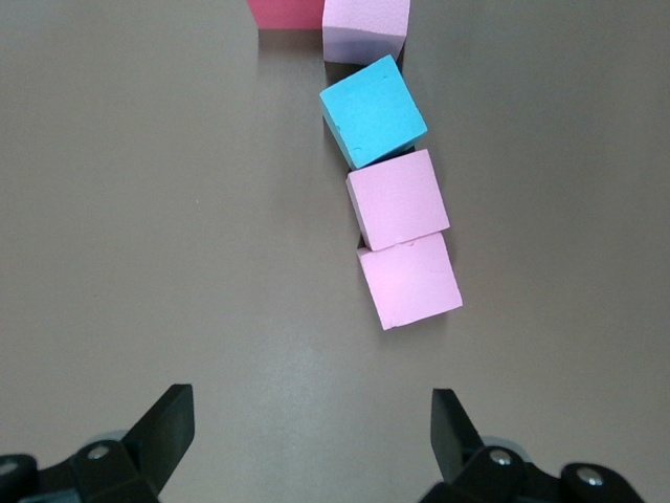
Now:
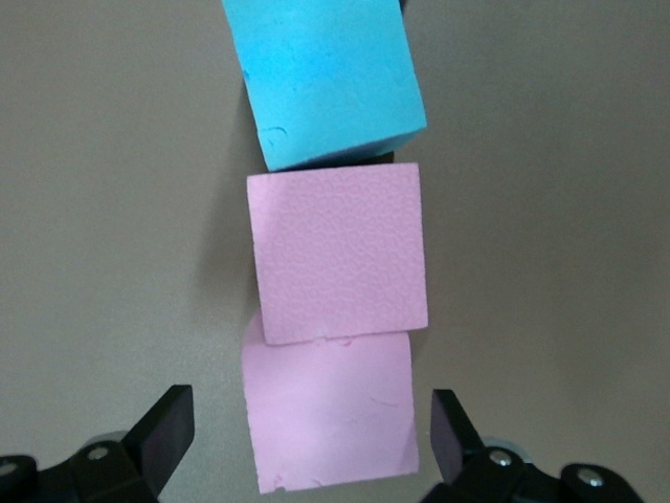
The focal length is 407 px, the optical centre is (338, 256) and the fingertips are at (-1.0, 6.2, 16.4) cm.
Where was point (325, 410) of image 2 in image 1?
[407, 281]
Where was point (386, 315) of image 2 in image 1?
[428, 225]
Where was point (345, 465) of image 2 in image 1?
[424, 308]
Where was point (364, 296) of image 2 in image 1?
[415, 218]
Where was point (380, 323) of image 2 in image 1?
[425, 230]
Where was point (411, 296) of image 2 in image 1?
[438, 213]
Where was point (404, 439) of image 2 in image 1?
[451, 289]
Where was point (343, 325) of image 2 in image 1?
[408, 234]
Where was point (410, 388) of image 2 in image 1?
[448, 261]
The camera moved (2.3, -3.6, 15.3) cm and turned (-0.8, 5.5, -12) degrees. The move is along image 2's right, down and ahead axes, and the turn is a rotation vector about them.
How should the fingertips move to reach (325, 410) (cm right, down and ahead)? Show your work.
Same point in image 1: (407, 281)
Lens distortion: small
Corrected for the turn = (407, 281) rotated by (0.8, -5.5, 12) degrees = (362, 285)
Shift in y = 285 - 410 = -125 px
Pixels from centre = 285 - 256 = 29 px
Depth = (focal length * move down - pixels from centre * move ahead) / shift = (407 * (-3.6) - 29 * 15.3) / (-125) = (-1465.2 - 443.7) / (-125) = -1908.9 / (-125) = 15.3 cm
Right of the camera = (x - centre x) * depth / focal length = (325 - 338) * 15.3 / 407 = -0.5 cm
Down from the camera = (y - centre y) * depth / focal length = (410 - 256) * 15.3 / 407 = 5.8 cm
Offset = (right, down, depth) - fingertips = (-0.5, 5.8, 15.3) - (-1.0, 6.2, 16.4) = (0.5, -0.4, -1.1) cm
Would closing now pinch that exact spot? yes
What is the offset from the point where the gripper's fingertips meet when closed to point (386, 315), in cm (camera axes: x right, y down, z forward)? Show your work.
Same point in image 1: (428, 225)
Lens distortion: small
Corrected for the turn = (428, 225) rotated by (0.8, -5.5, 12) degrees = (393, 235)
Shift in y = 235 - 315 = -80 px
Pixels from centre = 235 - 256 = -21 px
Depth = (focal length * move down - pixels from centre * move ahead) / shift = (407 * (-3.6) - (-21) * 15.3) / (-80) = (-1465.2 - (-321.3)) / (-80) = -1143.9 / (-80) = 14.3 cm
Right of the camera = (x - centre x) * depth / focal length = (386 - 338) * 14.3 / 407 = 1.7 cm
Down from the camera = (y - centre y) * depth / focal length = (315 - 256) * 14.3 / 407 = 2.1 cm
Offset = (right, down, depth) - fingertips = (1.7, 2.1, 14.3) - (-1.0, 6.2, 16.4) = (2.7, -4.1, -2.1) cm
Would closing now pinch that exact spot? no
